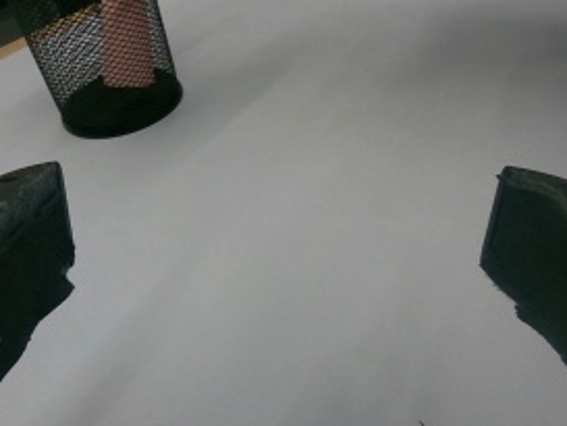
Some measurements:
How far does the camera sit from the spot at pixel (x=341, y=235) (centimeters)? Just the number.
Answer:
19.4
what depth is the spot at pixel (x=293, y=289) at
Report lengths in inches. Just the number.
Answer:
6.9
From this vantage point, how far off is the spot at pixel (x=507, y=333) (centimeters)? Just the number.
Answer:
15.5
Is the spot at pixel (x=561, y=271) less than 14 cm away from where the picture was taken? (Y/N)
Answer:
Y
